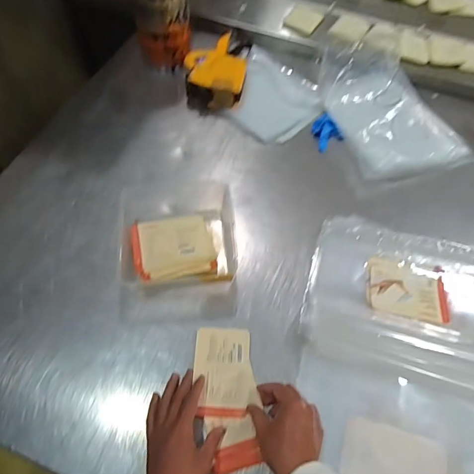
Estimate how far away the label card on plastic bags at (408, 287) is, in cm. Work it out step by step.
Endpoints: (366, 282), (448, 303)
Actual size ~ 14.4 cm
Size in pixels = sqrt((448 - 366)**2 + (303 - 282)**2) = 85 px
Focal length ~ 380 px
Depth = focal length * actual size / size in pixels = 380 * 14.4 / 85 = 64.4 cm
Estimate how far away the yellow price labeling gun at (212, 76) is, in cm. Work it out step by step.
Endpoints: (228, 31), (228, 109)
Actual size ~ 19.0 cm
Size in pixels = 109 - 31 = 78 px
Depth = focal length * actual size / size in pixels = 380 * 19.0 / 78 = 92.6 cm
